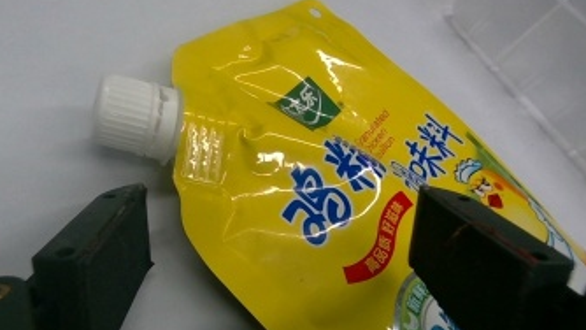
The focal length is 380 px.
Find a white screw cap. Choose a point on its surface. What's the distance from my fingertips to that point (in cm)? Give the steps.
Where the fingertips would meet: pixel (276, 213), depth: about 11.4 cm
White screw cap: pixel (135, 114), depth: about 10.2 cm
Ahead = object depth - fingertip depth = 10.2 - 11.4 = -1.2 cm
Right of the fingertips: about -3.9 cm
Down from the fingertips: about -2.7 cm
Straight-line distance = sqrt(ahead^2 + right^2 + down^2) = sqrt((-1.2)^2 + (-3.9)^2 + (-2.7)^2) = 4.9 cm
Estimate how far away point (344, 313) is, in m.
0.100
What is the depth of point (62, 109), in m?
0.119
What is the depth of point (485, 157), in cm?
16.3
